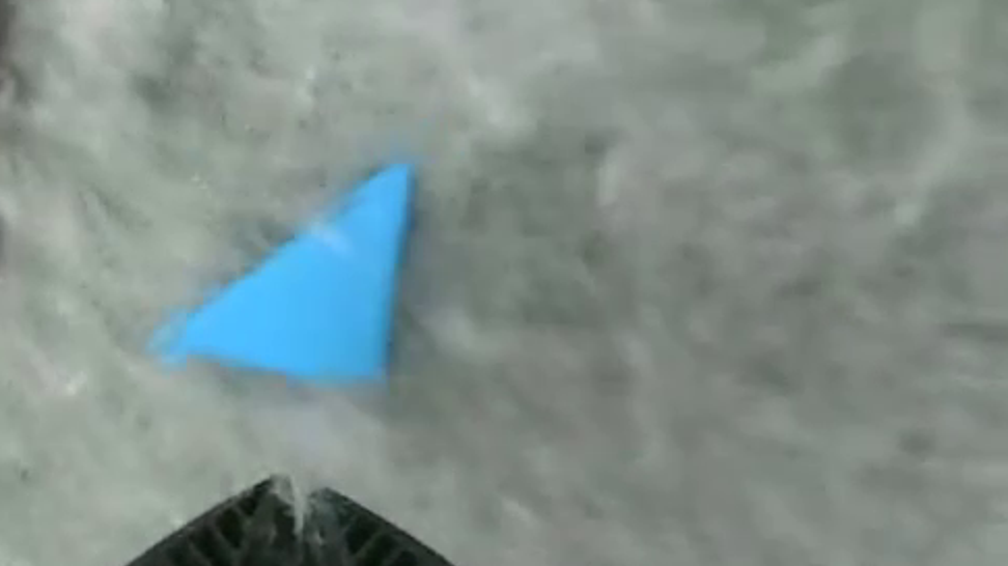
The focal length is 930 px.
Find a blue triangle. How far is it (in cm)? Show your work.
Location: (308, 316)
Edges: (277, 251), (370, 380)
Size in the image = √((370 − 277)² + (380 − 251)²) = 159 px
Physical size ≈ 2.5 cm
Depth = focal length × physical size / size in the image = 930 × 2.5 / 159 = 14.6 cm
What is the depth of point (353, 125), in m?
0.14
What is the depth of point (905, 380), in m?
0.15
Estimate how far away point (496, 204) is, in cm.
14.4
